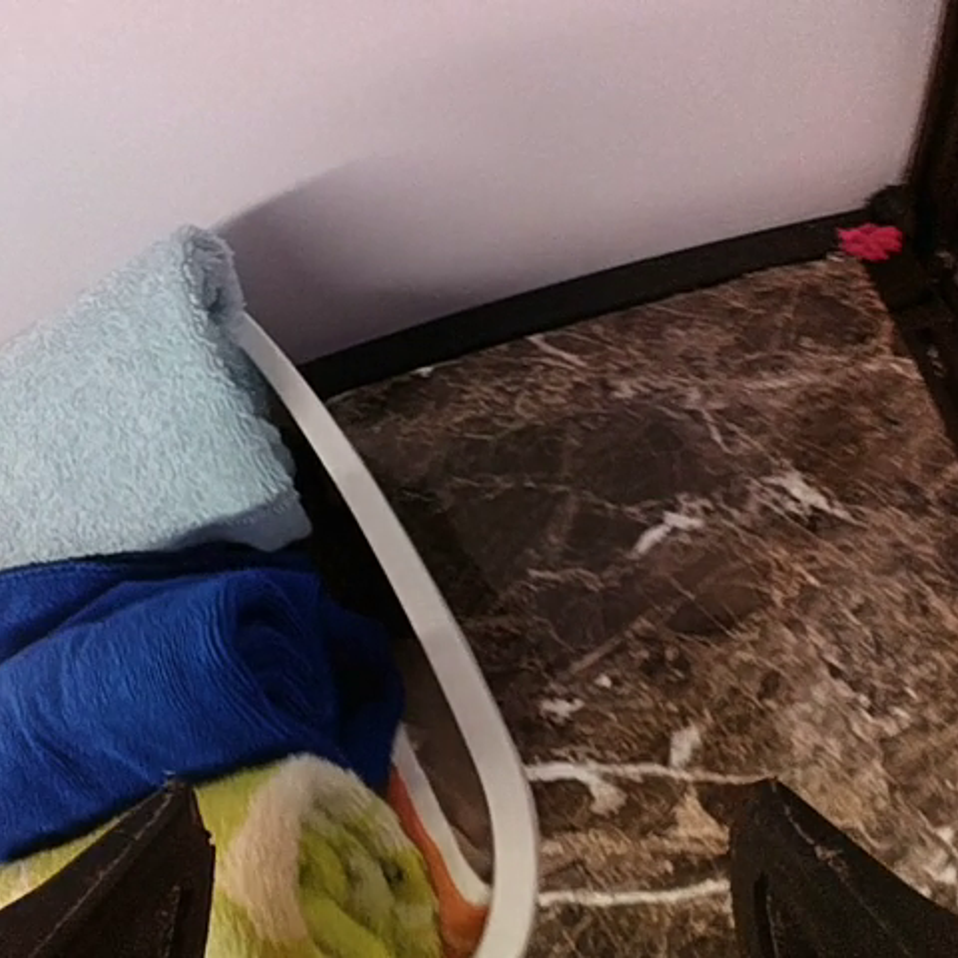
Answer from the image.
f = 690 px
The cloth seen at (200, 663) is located 61 mm from the end effector's fingertips.
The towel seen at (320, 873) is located 37 mm from the end effector's fingertips.
